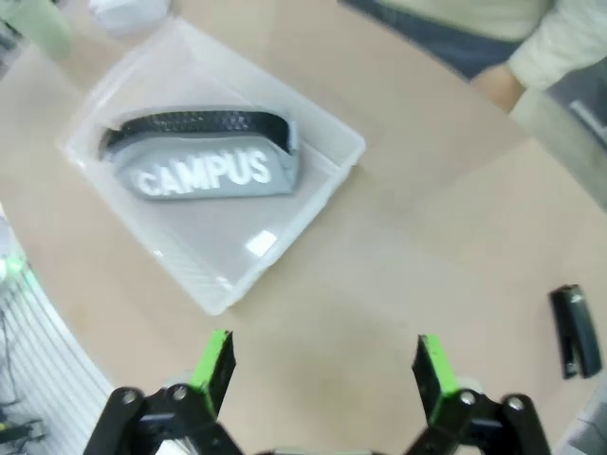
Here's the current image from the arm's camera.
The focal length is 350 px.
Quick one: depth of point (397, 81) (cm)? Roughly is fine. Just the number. 37
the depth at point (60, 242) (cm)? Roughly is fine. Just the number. 46
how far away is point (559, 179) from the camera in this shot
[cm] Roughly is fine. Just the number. 31
